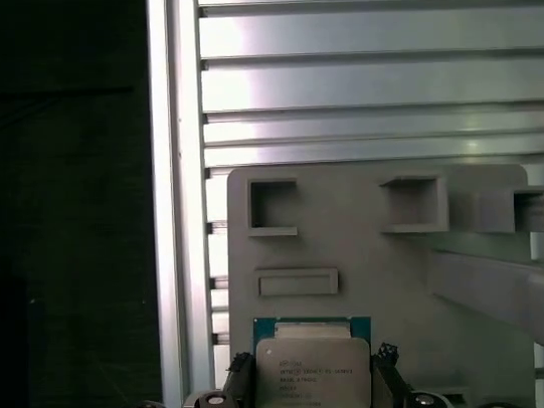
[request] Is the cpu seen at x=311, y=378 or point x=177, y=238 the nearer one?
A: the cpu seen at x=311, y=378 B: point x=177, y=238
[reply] A
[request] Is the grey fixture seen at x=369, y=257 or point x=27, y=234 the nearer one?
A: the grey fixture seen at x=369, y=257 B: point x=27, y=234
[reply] A
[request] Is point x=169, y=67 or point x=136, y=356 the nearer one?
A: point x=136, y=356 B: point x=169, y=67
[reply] B
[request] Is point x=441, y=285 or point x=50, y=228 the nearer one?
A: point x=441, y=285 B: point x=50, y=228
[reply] A
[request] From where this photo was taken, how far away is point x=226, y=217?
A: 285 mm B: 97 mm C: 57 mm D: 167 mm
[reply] A
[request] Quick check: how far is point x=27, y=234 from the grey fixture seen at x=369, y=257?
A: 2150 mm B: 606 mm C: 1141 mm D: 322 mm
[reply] C
